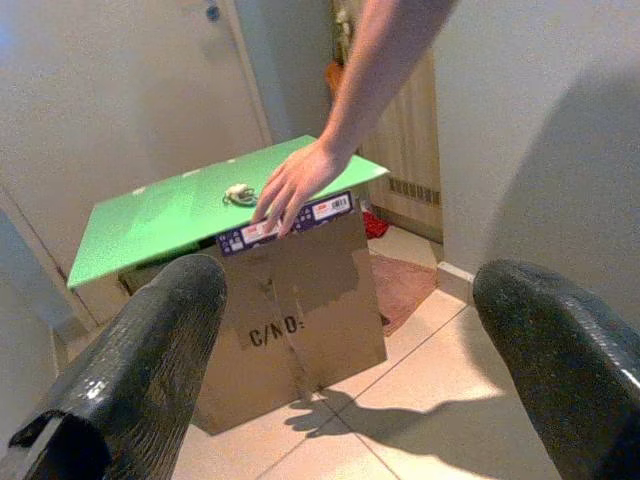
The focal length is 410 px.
Input: What's the z-distance of the spot at pixel (509, 275) from the camera?
Output: 91 mm.
Input: What's the z-distance of the spot at pixel (453, 289) from the camera?
Output: 1234 mm.
Input: What's the z-distance of the spot at pixel (344, 402) from the camera?
Output: 998 mm.
Input: What's the z-distance of the spot at pixel (453, 207) from the camera?
Output: 1121 mm.
